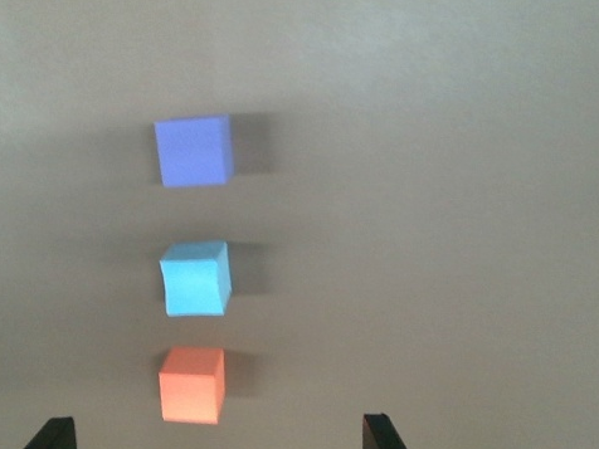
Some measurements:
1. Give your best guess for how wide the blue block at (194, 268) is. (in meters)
0.067
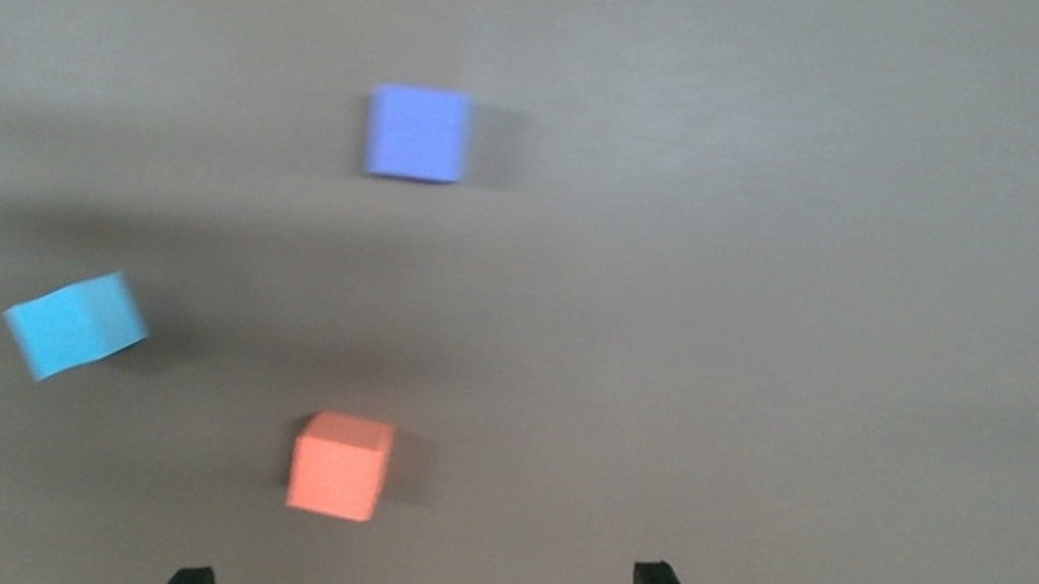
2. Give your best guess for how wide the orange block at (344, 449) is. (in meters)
0.071
